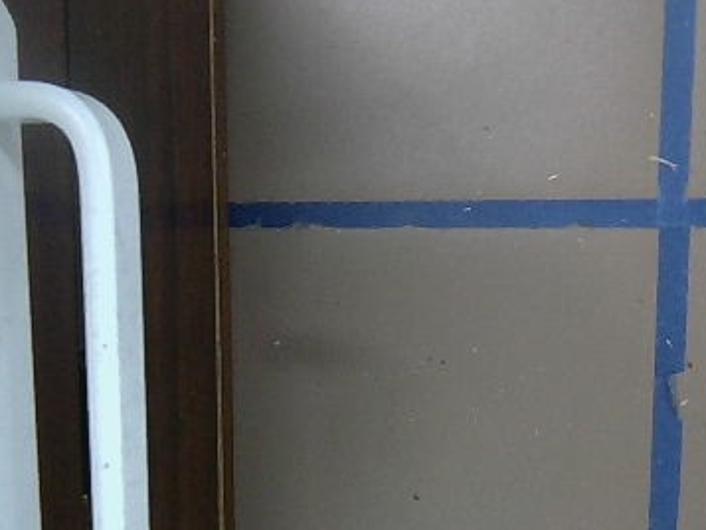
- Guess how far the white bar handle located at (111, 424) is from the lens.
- 18.3cm
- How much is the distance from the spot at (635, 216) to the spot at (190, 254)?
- 15.2cm
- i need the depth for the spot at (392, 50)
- 33.2cm
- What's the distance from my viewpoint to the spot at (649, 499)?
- 31.7cm
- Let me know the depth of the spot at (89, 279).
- 18.3cm
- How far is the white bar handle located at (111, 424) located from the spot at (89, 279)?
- 3.0cm
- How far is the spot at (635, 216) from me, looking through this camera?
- 31.5cm
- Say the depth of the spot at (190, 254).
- 31.4cm
